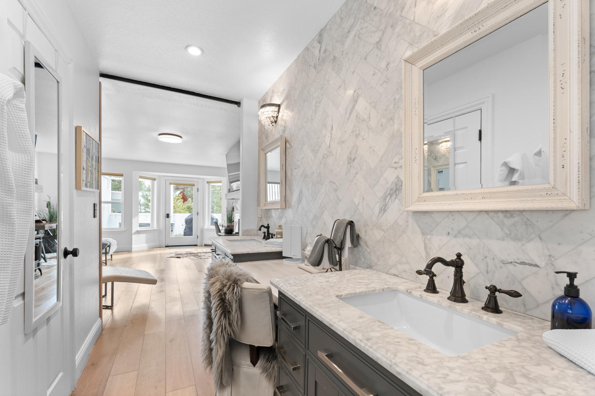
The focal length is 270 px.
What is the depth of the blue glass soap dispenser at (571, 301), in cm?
68.1
